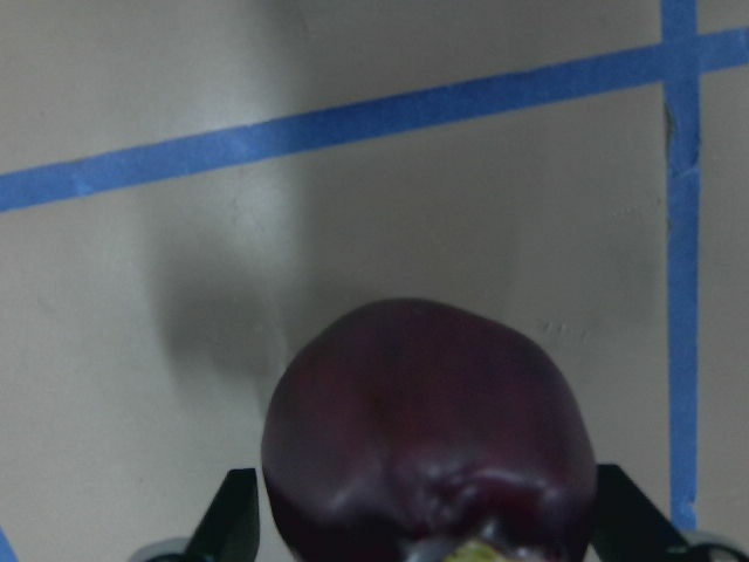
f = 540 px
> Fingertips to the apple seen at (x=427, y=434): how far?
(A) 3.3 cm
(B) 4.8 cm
B
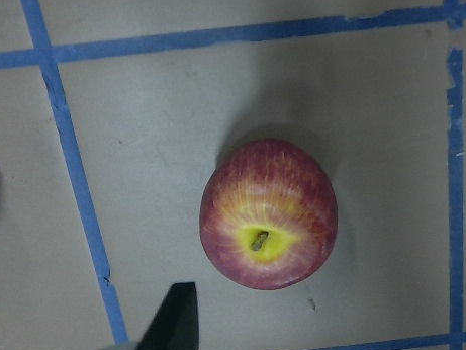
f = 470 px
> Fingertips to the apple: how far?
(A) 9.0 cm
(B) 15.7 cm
A
